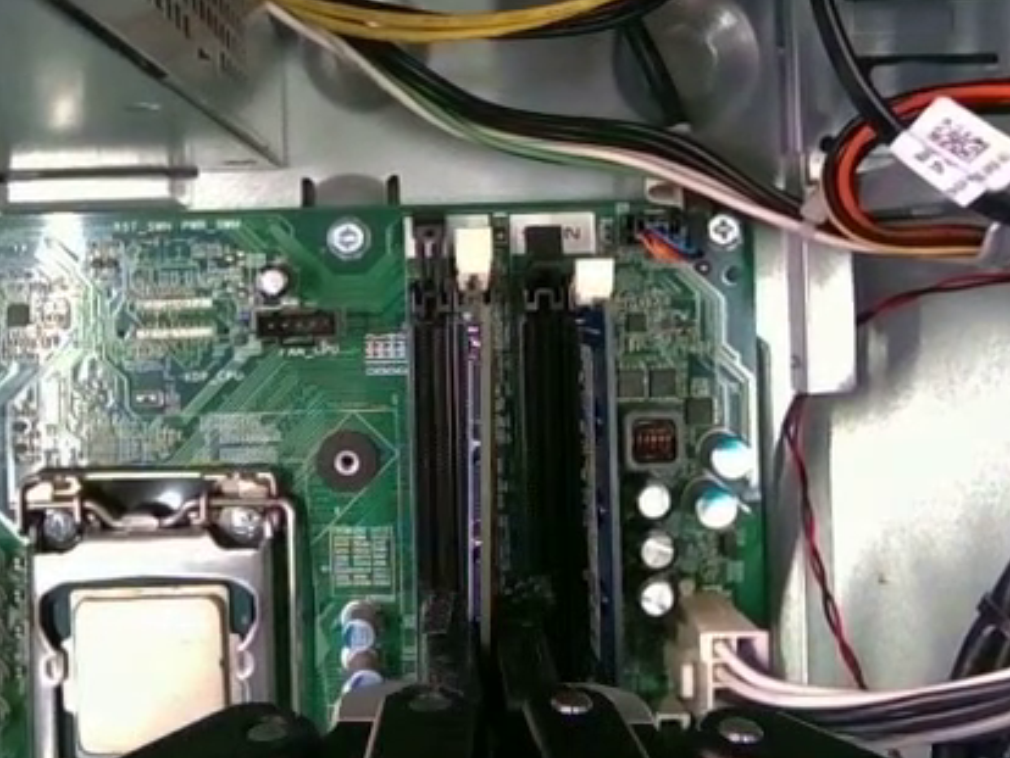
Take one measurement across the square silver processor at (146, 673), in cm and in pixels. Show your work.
Physical span ≈ 3.1 cm
Edge pixels: (67, 673), (230, 673)
Span in the image = 230 - 67 = 163 px
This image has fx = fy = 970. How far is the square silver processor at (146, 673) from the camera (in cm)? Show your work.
Depth = focal length · physical span / span in the image = 970 · 3.1 / 163 = 18.4 cm
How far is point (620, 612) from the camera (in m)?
0.169
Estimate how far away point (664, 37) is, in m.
0.198
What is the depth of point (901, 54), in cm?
19.3
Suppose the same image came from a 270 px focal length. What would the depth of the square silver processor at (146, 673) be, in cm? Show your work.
Depth = focal length · physical span / span in the image = 270 · 3.1 / 163 = 5.1 cm
